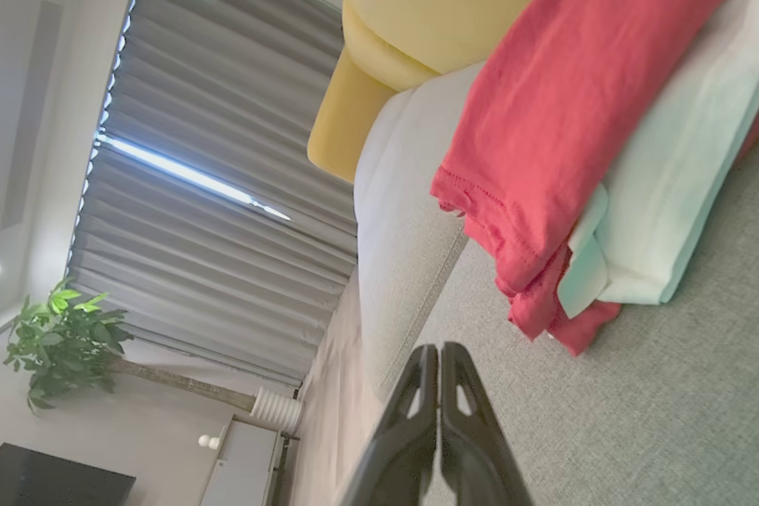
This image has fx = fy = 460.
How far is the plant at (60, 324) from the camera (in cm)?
309.9
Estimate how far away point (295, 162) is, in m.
3.479
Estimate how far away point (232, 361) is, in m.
4.049
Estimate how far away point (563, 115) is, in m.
0.179
